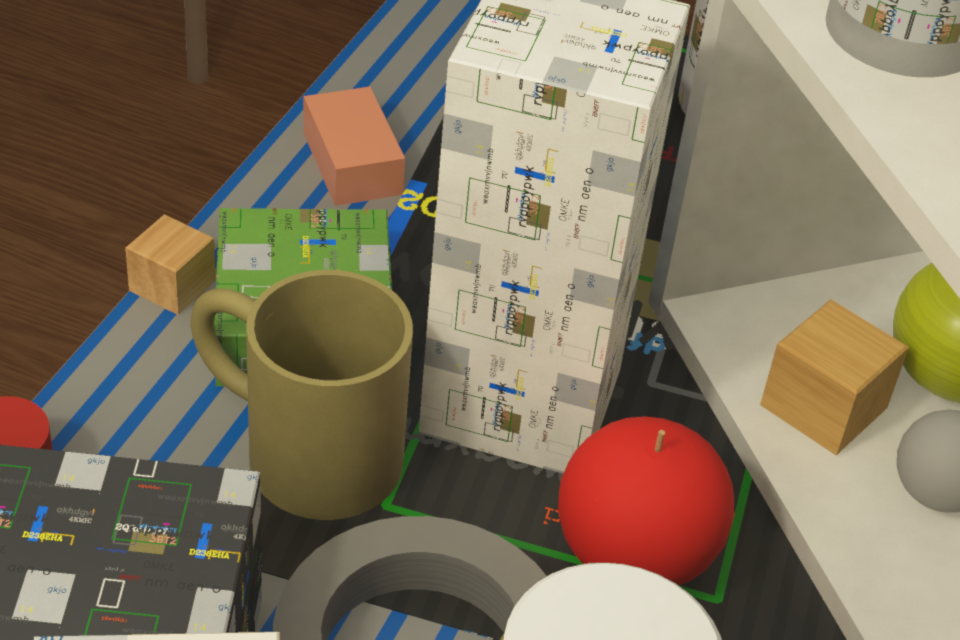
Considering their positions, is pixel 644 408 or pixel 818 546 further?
pixel 644 408

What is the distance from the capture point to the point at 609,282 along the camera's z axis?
0.666 meters

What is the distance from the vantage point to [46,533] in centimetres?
60.6

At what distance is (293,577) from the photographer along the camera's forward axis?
66.7cm

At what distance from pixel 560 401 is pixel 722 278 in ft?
0.453

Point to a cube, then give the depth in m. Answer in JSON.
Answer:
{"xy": [833, 376], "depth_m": 0.728}

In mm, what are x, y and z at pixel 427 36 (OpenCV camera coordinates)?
(-29, -158, 972)

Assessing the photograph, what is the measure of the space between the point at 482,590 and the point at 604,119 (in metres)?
0.195

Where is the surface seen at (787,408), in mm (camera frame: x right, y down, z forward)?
(134, 38, 756)

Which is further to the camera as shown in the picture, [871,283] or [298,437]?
[871,283]

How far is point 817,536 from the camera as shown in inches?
28.24

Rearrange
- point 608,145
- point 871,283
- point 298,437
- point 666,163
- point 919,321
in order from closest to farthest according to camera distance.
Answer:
point 608,145 < point 298,437 < point 919,321 < point 871,283 < point 666,163

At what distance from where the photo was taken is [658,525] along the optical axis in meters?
0.662

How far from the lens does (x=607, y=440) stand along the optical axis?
682mm

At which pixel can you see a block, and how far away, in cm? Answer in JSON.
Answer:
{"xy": [353, 146], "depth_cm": 86.0}

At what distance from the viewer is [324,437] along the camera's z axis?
68.3 cm

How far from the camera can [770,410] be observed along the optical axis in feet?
2.506

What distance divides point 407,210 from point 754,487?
0.752 ft

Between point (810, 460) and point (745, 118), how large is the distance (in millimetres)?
150
